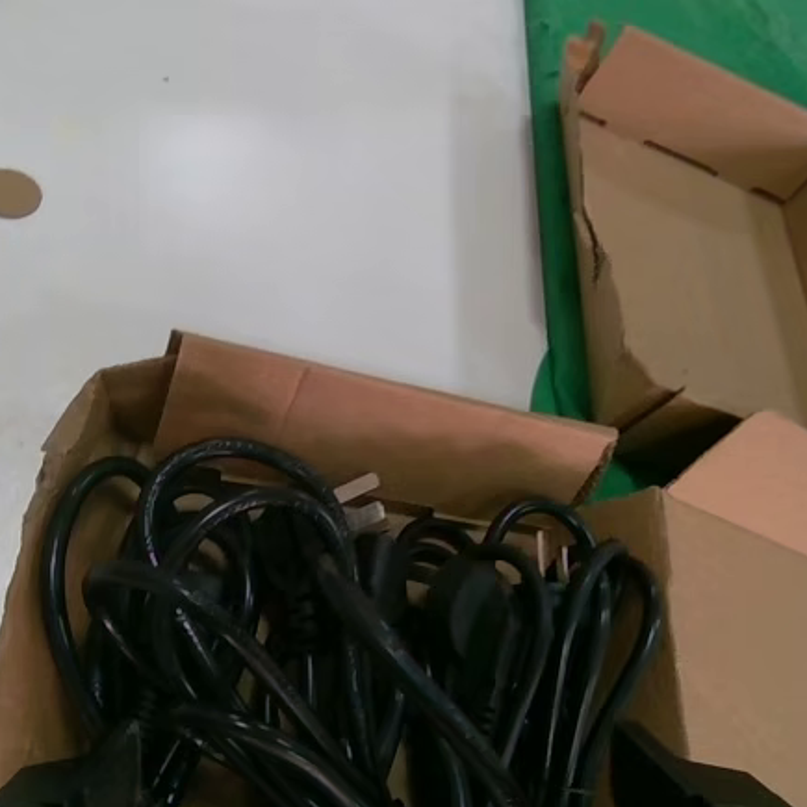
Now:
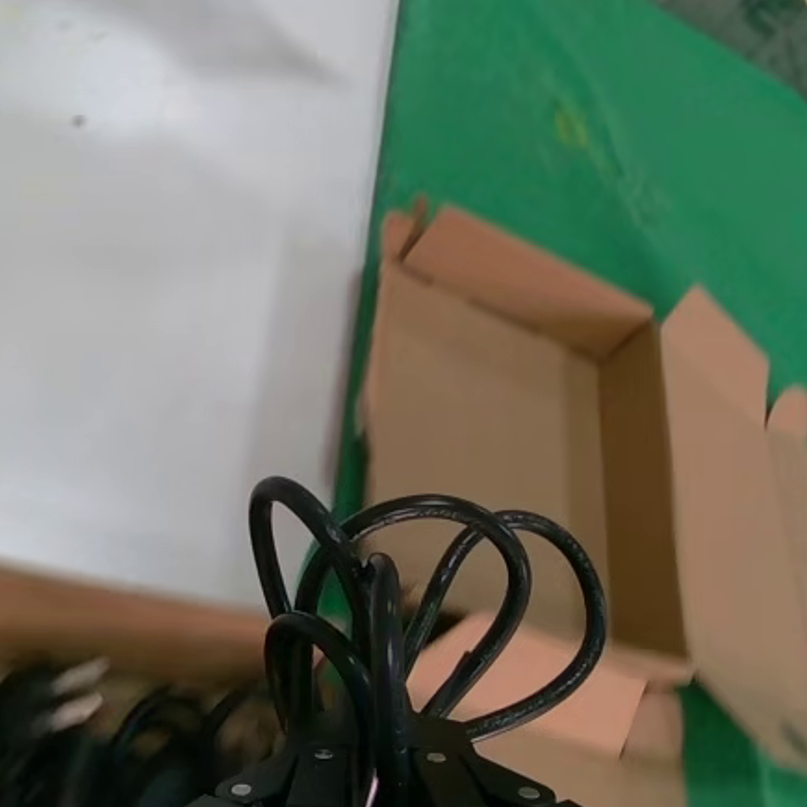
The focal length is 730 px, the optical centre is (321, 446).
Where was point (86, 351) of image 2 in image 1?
[283, 191]
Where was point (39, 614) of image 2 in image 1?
[313, 415]
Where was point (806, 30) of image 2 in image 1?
out of view
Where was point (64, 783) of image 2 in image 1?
[365, 586]
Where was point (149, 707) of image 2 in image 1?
[418, 527]
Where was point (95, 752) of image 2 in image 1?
[393, 553]
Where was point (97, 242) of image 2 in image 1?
[273, 88]
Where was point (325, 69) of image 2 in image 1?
out of view
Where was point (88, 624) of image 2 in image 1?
[361, 426]
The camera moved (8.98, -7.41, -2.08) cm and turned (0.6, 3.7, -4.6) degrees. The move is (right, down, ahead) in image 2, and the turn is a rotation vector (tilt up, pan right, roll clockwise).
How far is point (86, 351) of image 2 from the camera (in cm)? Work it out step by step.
Same point in image 1: (283, 191)
Lens distortion: small
Without the rotation = (283, 191) rotated by (-0.6, -3.7, 4.6) degrees = (256, 194)
Disparity in x = 256 − 86 = 170 px
Pixels from centre = 256 − 321 = -65 px
Depth = (focal length × move right − pixels from centre × move ahead) / disparity = (730 × 8.98 − (-65) × (-2.08)) / 170 = (6555.4 − 135.2) / 170 = 6420.2 / 170 = 37.8 cm
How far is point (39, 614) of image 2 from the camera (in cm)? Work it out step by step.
Same point in image 1: (313, 415)
Lens distortion: small
Without the rotation = (313, 415) rotated by (-0.6, -3.7, 4.6) degrees = (268, 420)
Disparity in x = 268 − 39 = 229 px
Pixels from centre = 268 − 321 = -53 px
Depth = (focal length × move right − pixels from centre × move ahead) / disparity = (730 × 8.98 − (-53) × (-2.08)) / 229 = (6555.4 − 110.24) / 229 = 6445.16 / 229 = 28.1 cm
